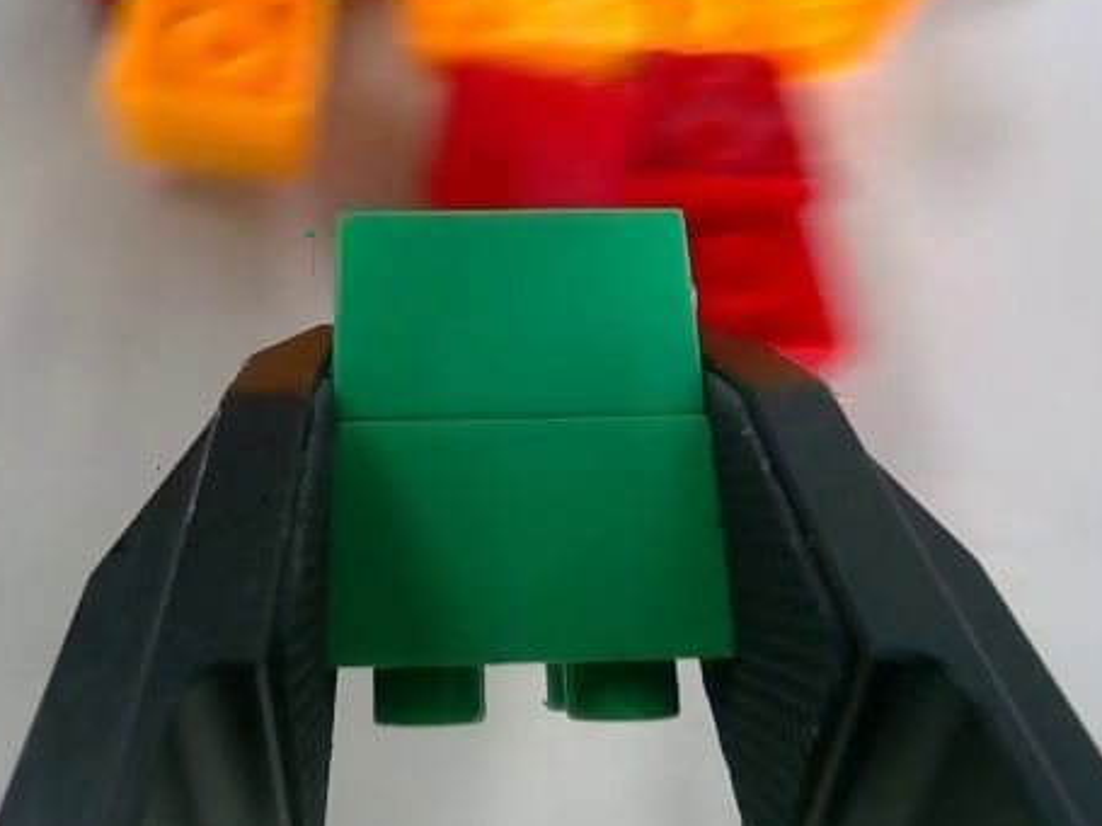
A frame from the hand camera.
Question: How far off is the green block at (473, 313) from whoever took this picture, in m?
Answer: 0.085

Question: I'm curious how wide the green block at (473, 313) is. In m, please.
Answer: 0.019

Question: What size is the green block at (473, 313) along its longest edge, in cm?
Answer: 3.2

